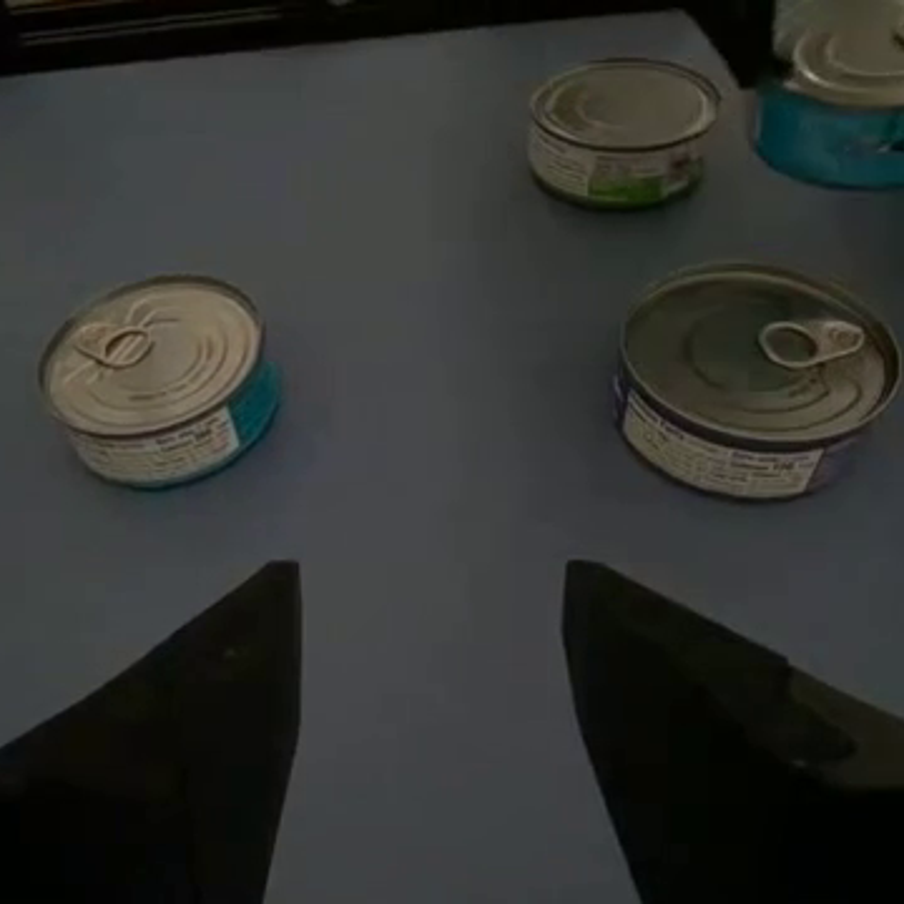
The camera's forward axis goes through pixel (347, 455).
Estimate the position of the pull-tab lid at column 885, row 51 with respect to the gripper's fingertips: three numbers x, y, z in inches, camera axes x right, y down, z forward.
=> (5.0, -4.9, 3.9)
